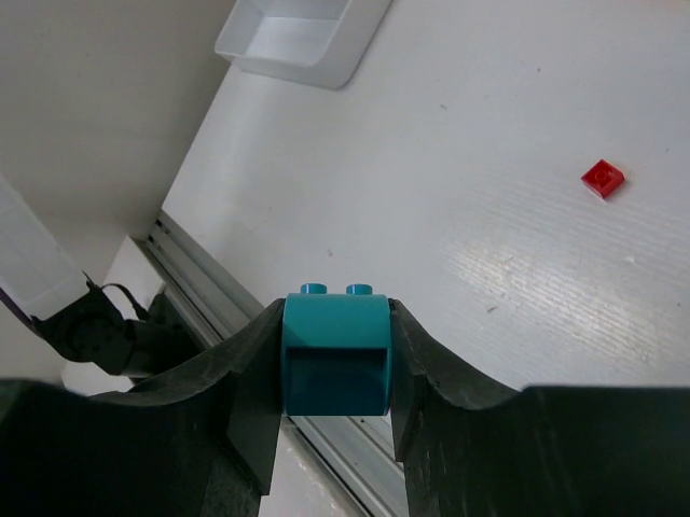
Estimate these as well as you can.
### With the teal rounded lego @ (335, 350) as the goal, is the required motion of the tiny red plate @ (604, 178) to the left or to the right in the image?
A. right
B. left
B

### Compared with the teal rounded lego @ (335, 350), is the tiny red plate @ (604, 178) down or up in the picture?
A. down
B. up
B

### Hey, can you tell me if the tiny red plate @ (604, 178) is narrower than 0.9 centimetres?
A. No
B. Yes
A

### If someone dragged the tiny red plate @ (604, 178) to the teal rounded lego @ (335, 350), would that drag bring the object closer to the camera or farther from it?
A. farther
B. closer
B

